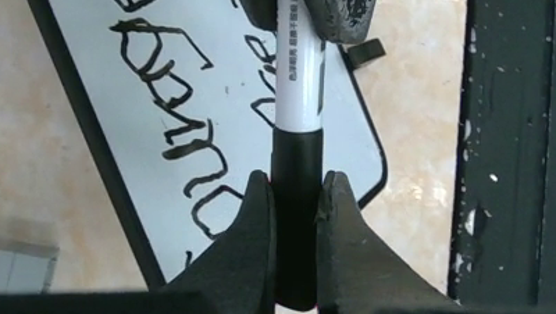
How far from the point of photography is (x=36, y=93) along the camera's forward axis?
0.386 metres

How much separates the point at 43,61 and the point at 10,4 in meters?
0.042

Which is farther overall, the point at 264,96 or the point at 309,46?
the point at 264,96

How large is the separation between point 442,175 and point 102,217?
232 millimetres

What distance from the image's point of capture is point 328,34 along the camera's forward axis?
0.114 metres

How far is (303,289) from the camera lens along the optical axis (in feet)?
0.285

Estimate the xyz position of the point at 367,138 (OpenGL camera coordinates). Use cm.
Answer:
(5.7, 1.2, -38.0)

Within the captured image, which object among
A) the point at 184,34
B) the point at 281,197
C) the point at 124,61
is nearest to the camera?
the point at 281,197

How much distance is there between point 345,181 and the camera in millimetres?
134

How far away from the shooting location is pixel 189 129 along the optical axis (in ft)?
0.838

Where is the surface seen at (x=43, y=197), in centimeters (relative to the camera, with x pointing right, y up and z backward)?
(-14.8, -2.5, -38.9)

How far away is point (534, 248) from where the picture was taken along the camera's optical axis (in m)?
0.431

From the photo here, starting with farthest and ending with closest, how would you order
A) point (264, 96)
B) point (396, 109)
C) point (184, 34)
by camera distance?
point (396, 109) → point (264, 96) → point (184, 34)

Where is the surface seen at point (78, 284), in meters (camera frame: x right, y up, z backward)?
(-0.126, -0.080, -0.394)

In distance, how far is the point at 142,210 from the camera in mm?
227

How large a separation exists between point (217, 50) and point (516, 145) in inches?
9.88

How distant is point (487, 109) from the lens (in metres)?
0.425

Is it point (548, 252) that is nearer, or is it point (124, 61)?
point (124, 61)

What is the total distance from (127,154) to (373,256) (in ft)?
0.502

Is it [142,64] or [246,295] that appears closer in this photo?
[246,295]

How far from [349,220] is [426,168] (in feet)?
1.069

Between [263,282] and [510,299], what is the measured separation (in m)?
0.394

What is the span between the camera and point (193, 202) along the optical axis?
248mm
